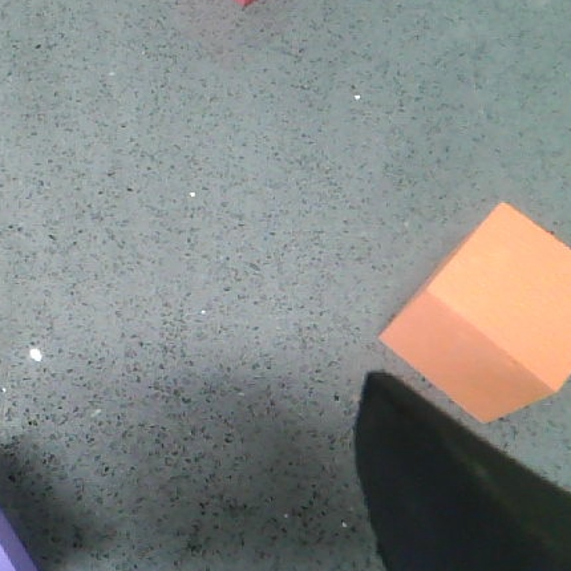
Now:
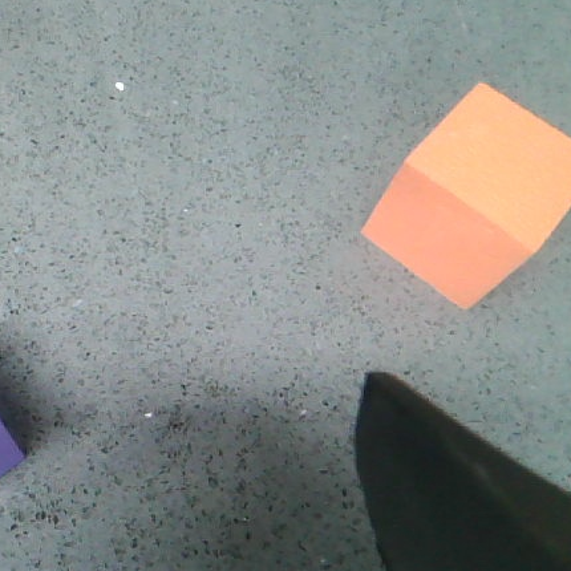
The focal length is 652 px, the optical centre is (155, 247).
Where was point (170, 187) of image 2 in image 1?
[188, 287]
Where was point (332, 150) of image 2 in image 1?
[350, 247]
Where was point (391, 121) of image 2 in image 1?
[408, 216]
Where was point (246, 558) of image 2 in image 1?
out of view
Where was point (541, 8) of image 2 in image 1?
[560, 92]
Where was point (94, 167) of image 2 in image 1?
[112, 265]
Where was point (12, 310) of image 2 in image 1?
[31, 420]
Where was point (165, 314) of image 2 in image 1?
[183, 425]
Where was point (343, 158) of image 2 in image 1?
[360, 256]
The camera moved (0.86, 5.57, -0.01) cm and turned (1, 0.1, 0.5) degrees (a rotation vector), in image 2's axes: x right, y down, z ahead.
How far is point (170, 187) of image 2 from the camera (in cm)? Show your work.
Match in image 1: (188, 287)
Lens distortion: small
With the camera's turn undone = (188, 287) rotated by (-1, -0.1, -0.5) degrees = (187, 298)
Parallax in y = 298 - 187 = 111 px
Pixels from centre = 298 - 247 = 51 px
Depth = (focal length × move down - pixels from centre × move ahead) / parallax = (652 × 5.57 - 51 × (-0.01)) / 111 = (3631.64 - (-0.51)) / 111 = 3632.15 / 111 = 32.7 cm
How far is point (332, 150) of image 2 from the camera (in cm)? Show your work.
Match in image 1: (350, 247)
Lens distortion: small
With the camera's turn undone = (350, 247) rotated by (-1, -0.1, -0.5) degrees = (349, 257)
Parallax in y = 257 - 150 = 107 px
Pixels from centre = 257 - 247 = 10 px
Depth = (focal length × move down - pixels from centre × move ahead) / parallax = (652 × 5.57 - 10 × (-0.01)) / 107 = (3631.64 - (-0.1)) / 107 = 3631.74 / 107 = 33.9 cm
